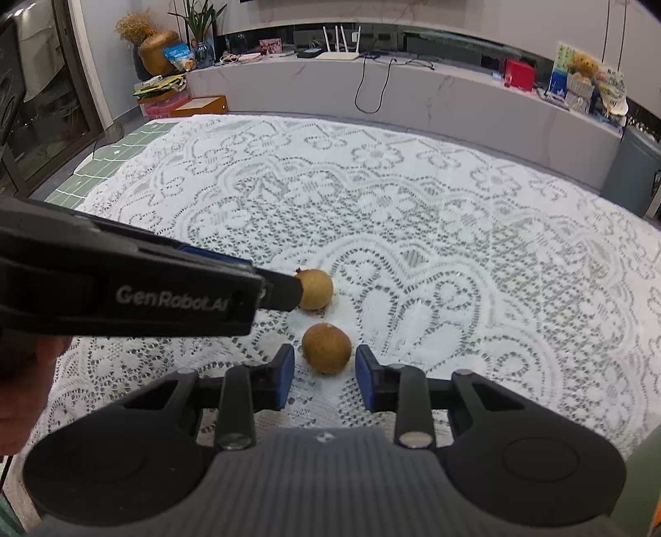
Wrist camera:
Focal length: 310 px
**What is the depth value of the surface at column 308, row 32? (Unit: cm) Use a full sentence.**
Along the camera's viewing axis, the surface at column 308, row 32 is 128.8 centimeters out.

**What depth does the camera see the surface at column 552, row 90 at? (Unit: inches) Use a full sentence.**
Relative to the camera, the surface at column 552, row 90 sits at a depth of 37.8 inches.

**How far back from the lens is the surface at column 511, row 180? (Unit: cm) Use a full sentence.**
The surface at column 511, row 180 sits 29.2 centimeters from the camera.

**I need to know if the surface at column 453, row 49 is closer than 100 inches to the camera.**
Yes.

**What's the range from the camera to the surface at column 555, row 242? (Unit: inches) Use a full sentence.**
From the lens, the surface at column 555, row 242 is about 9.0 inches away.

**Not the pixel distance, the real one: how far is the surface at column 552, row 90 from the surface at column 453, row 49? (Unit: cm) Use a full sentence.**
A straight line from the surface at column 552, row 90 to the surface at column 453, row 49 would be 52.7 centimeters long.

